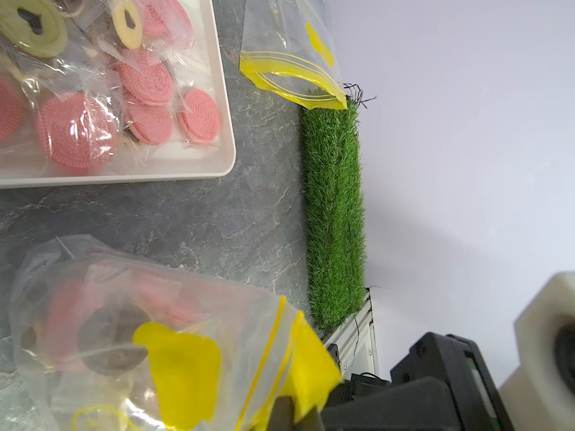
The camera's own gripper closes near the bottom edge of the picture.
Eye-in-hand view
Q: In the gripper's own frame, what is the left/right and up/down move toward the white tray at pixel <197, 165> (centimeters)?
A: Left 8.6 centimeters, up 2.5 centimeters.
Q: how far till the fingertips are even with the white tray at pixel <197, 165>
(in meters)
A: About 0.224 meters.
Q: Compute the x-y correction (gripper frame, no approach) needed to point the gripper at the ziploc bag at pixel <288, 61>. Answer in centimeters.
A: Right 0.2 centimeters, up 11.4 centimeters.
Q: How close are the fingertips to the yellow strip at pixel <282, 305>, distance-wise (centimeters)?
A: About 3.2 centimeters.
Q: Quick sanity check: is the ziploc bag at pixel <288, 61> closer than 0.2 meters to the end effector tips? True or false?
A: False.
